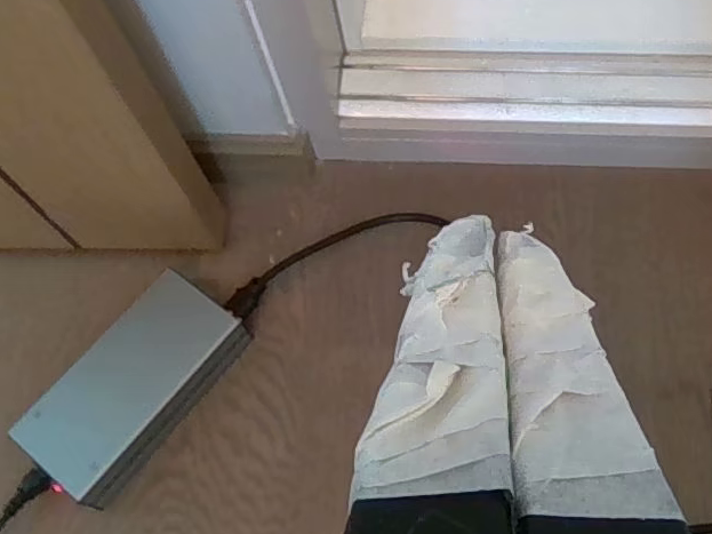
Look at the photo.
**Question:** How wide should I open the fingers to get around the small grey box seen at (103, 416)?
**Answer:** 10.9 cm

**Question:** How long is the small grey box seen at (103, 416) in reality?
**Answer:** 20.7 cm

